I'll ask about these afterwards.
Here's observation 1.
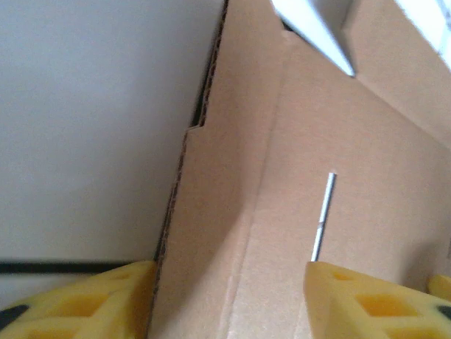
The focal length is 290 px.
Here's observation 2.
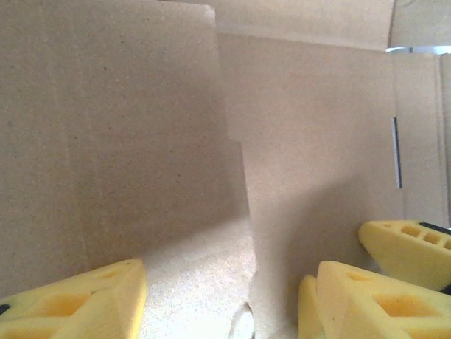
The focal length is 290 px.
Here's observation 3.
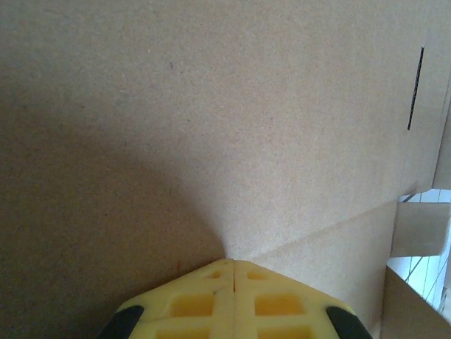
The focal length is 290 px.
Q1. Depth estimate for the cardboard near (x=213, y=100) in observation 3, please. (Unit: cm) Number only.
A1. 8.2

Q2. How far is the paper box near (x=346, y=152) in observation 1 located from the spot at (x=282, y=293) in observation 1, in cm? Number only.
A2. 8.1

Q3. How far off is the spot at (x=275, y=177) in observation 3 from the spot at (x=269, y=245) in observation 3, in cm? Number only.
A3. 2.7

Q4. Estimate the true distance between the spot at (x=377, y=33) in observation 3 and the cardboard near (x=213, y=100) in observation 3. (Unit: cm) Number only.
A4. 12.0

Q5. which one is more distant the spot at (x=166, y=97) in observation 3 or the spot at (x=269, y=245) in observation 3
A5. spot at (x=269, y=245) in observation 3

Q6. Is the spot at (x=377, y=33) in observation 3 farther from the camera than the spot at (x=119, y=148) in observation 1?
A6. yes

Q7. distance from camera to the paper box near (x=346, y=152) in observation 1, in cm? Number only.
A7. 15.8

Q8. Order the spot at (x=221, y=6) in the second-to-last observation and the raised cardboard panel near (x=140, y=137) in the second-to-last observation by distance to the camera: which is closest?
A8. raised cardboard panel near (x=140, y=137) in the second-to-last observation

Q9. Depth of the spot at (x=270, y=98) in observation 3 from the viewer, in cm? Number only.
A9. 10.0

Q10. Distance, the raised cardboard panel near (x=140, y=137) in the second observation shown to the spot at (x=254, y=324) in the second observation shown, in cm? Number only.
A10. 11.4

